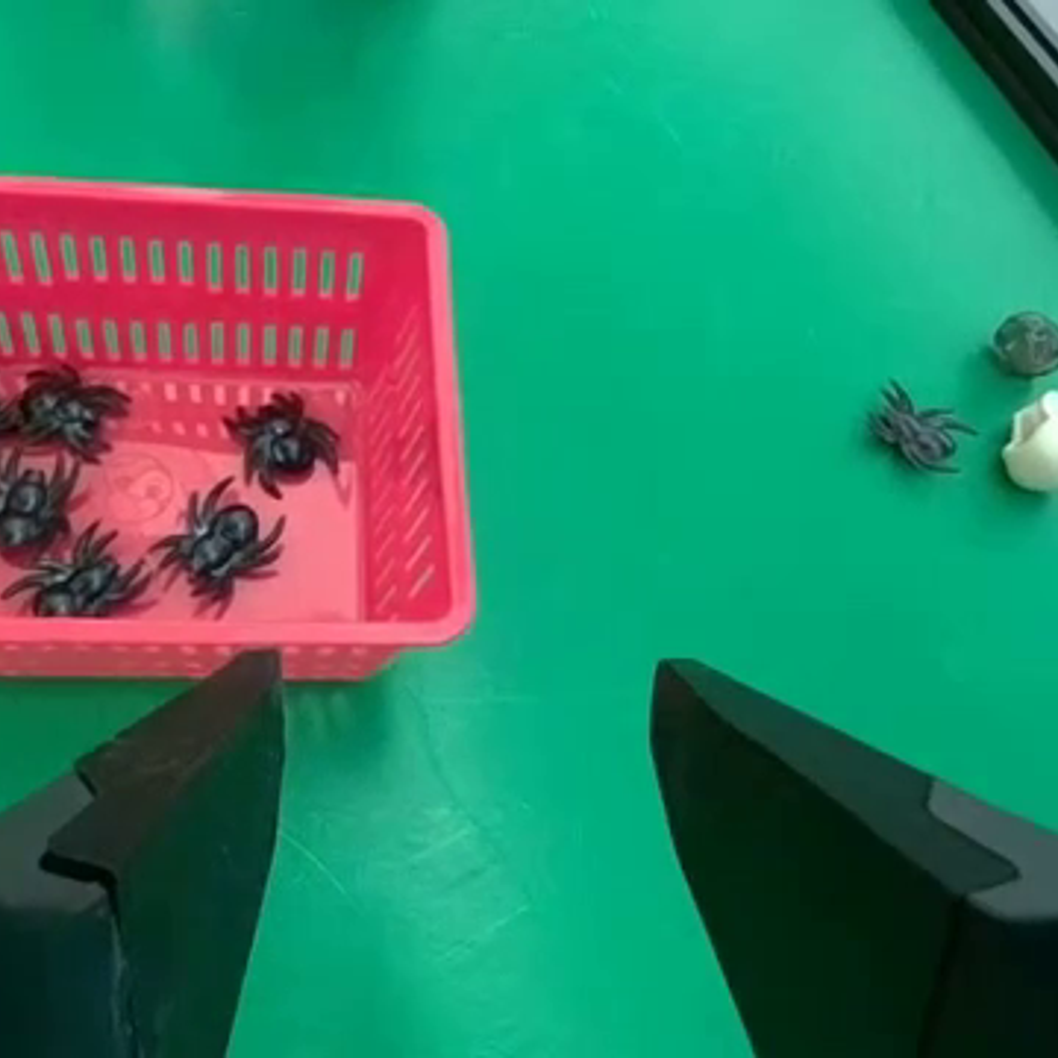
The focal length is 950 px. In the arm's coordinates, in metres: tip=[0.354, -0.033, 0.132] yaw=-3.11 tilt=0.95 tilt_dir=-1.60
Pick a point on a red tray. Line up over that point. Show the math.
Red tray: at (430, 442)
Spot straight below the gripper: (394, 917)
Error right in the image ~ 0.003 m
Error up in the image ~ 0.086 m
Image right, in the arm's axes = (cos(yaw), sin(yaw)) = (cos(-3.11), sin(-3.11)) = (-1.000, -0.032)
Image up, in the arm's axes = (-sin(yaw), cos(yaw)) = (0.032, -1.000)
Move = error right * image right + error up * image up = 0.003 * (-1.000, -0.032) + 0.086 * (0.032, -1.000) = (0.000, -0.086) m
New position = tip + move = (0.354, -0.033) + (0.000, -0.086) = (0.354, -0.119) m
Distance to move = sqrt(0.000**2 + (-0.086)**2) = 0.086 m
Already lined up (within 0.02 m)? 0.086 >= 0.02, so no
